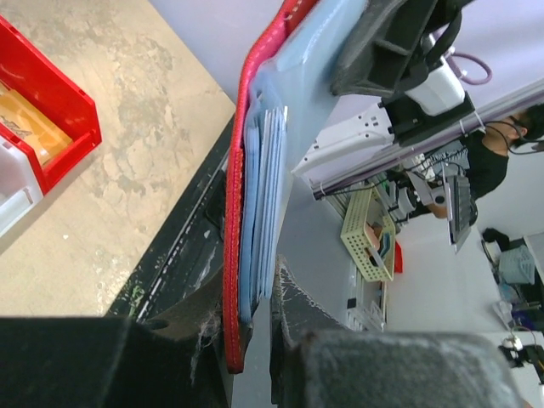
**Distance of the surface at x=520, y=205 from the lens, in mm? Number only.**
2689

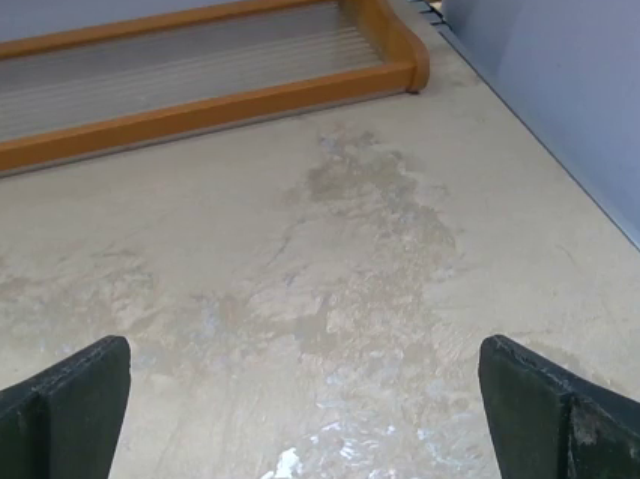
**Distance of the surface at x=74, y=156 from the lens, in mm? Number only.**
442

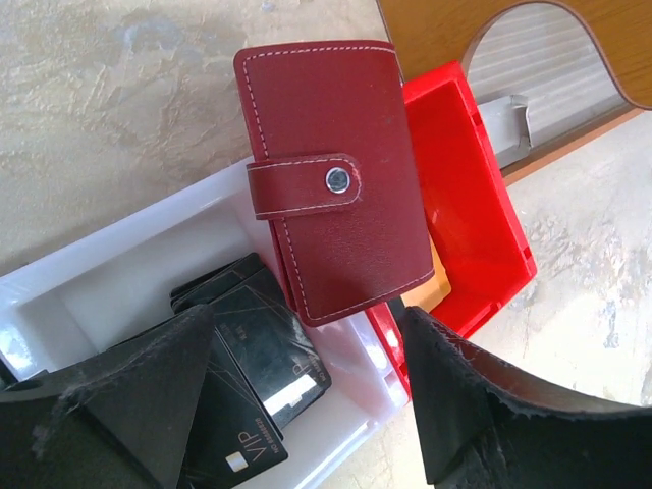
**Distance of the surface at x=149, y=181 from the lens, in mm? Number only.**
214

